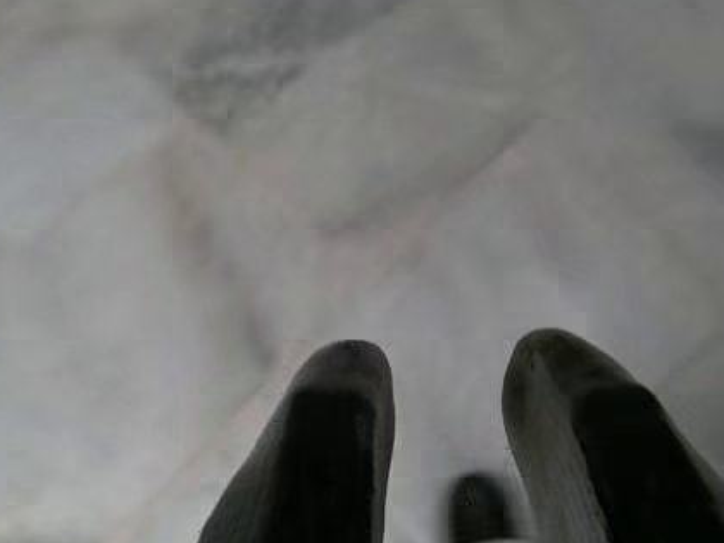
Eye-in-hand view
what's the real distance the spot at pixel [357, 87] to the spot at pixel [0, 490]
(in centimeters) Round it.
around 53 centimeters
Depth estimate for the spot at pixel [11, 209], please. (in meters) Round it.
around 0.78 meters
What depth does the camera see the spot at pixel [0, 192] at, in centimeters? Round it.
around 79 centimeters
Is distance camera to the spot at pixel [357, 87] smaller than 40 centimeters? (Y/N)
N
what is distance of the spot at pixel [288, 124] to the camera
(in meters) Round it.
around 0.73 meters
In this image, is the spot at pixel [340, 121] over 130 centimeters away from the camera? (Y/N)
N
